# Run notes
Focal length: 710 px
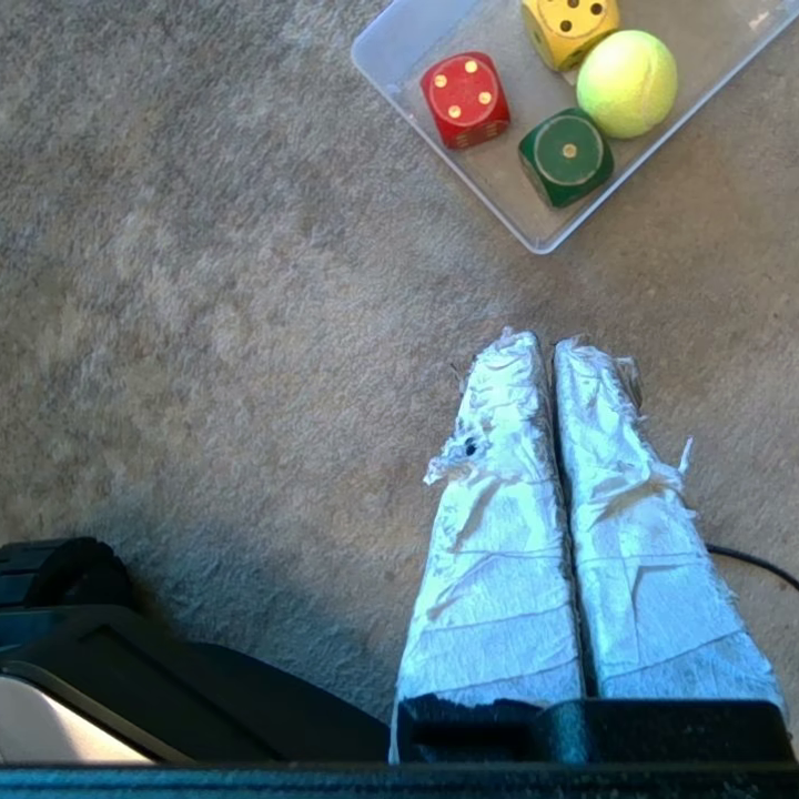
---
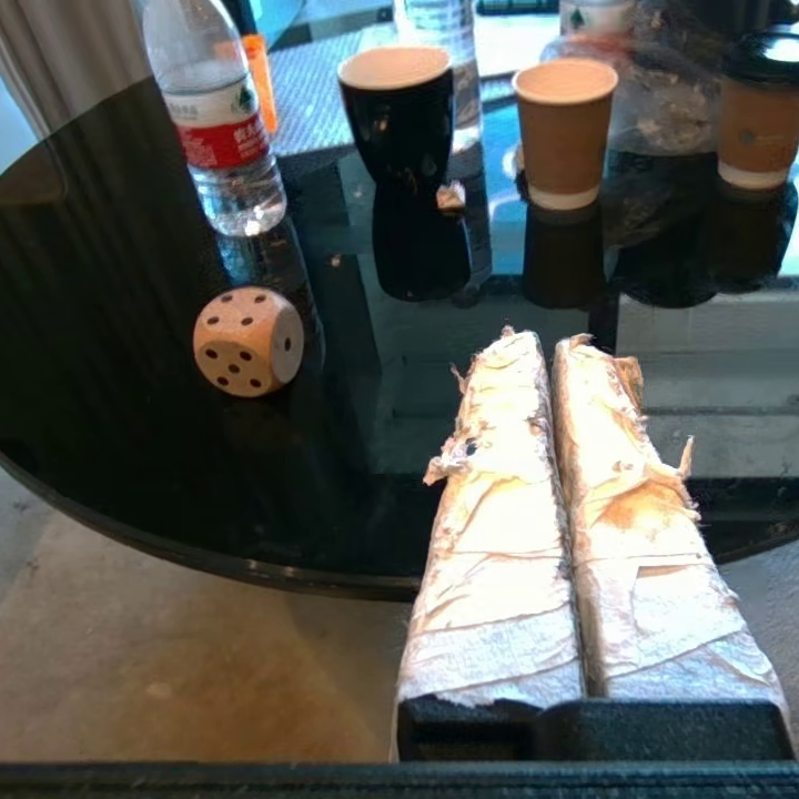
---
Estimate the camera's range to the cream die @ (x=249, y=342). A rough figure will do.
42 centimetres
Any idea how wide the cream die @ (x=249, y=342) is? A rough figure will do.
7 centimetres
